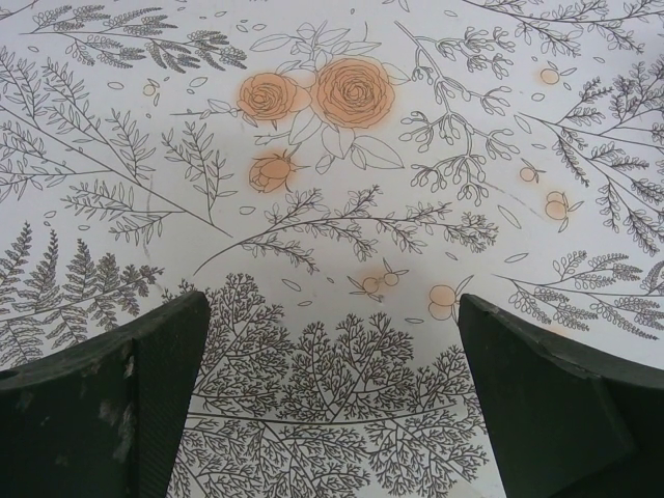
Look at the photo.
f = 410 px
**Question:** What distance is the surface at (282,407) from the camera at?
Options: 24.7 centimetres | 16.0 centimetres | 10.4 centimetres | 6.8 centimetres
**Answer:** 16.0 centimetres

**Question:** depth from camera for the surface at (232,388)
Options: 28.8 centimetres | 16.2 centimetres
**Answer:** 16.2 centimetres

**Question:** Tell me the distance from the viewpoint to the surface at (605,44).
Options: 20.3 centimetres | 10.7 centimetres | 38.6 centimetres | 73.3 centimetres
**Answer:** 20.3 centimetres

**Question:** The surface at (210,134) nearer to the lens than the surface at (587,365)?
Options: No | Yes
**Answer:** No

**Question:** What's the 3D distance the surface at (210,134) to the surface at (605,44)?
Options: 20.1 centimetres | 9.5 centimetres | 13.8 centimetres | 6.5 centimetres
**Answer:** 20.1 centimetres

